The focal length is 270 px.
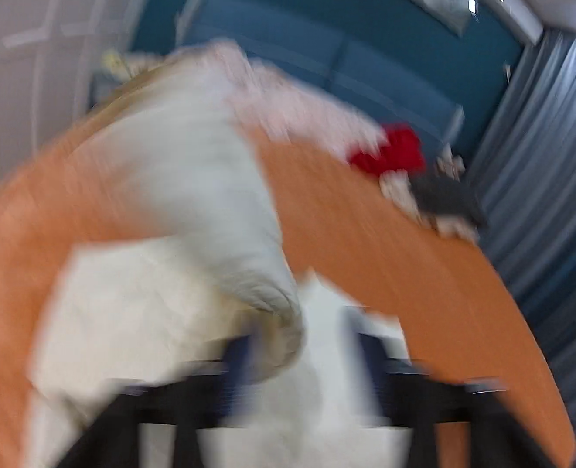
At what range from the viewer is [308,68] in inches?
53.03

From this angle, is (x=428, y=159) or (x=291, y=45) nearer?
(x=291, y=45)

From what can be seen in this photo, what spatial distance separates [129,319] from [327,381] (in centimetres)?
26.2

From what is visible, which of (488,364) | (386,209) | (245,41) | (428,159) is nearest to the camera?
(488,364)

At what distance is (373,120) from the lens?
4.953 ft

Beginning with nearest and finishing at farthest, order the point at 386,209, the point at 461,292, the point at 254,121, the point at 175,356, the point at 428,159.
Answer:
the point at 175,356
the point at 461,292
the point at 386,209
the point at 254,121
the point at 428,159

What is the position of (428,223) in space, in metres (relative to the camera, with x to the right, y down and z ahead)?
(0.566, -0.050, 0.988)

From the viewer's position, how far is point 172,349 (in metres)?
0.272

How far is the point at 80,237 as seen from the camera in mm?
347

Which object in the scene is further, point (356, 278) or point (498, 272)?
point (498, 272)

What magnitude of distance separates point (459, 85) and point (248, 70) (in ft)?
5.009

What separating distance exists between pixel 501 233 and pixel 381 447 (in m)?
1.752

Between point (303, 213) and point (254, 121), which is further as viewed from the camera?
point (254, 121)

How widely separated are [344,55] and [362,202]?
3.476ft

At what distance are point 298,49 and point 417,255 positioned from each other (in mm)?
1296

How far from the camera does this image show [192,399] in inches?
2.59

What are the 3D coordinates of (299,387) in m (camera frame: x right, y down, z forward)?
(0.012, 0.188, 0.295)

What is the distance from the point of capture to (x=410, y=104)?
1.492 m

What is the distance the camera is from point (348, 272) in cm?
54.8

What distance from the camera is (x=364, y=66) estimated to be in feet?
4.498

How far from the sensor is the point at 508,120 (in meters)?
1.441

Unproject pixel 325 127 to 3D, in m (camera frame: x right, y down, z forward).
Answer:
(0.167, -0.489, 1.165)

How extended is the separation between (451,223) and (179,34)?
5.607 feet
